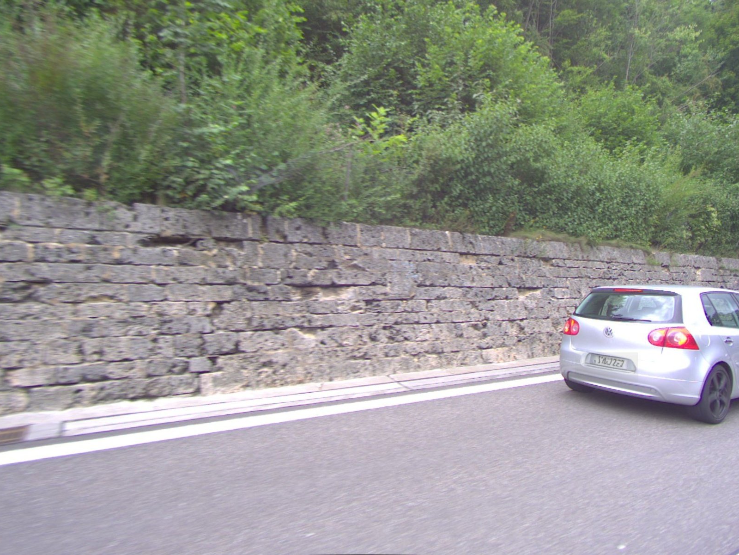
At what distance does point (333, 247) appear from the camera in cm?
676

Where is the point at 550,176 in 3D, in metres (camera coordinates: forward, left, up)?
(9.49, -3.76, 2.00)

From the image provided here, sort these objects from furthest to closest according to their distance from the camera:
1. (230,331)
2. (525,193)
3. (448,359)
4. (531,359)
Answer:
(525,193)
(448,359)
(230,331)
(531,359)

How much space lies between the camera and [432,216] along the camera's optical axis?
8.33 meters

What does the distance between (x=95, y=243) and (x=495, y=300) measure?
6.30 meters

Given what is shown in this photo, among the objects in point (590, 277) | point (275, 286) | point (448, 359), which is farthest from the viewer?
point (590, 277)

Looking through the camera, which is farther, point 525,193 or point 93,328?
point 525,193

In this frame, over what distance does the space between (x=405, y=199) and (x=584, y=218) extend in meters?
4.82

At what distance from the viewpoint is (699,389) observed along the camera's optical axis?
4.77m

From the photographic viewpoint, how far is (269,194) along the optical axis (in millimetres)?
6996

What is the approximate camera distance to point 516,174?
936 cm

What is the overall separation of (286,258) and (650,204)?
10251 millimetres

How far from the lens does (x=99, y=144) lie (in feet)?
18.7

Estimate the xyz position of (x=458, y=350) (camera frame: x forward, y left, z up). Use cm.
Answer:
(760, -149, -117)

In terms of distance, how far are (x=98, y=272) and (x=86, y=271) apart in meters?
0.12

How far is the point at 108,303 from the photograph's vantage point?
203 inches

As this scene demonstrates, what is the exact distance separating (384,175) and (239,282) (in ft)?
10.8

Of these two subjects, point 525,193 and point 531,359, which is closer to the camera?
point 531,359

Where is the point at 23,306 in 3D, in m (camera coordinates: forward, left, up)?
(4.72, 3.61, -0.29)

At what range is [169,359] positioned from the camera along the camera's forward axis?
5.28 meters

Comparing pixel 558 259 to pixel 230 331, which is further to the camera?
pixel 558 259

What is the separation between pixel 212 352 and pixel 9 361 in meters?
1.97

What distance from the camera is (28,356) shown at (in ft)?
15.2
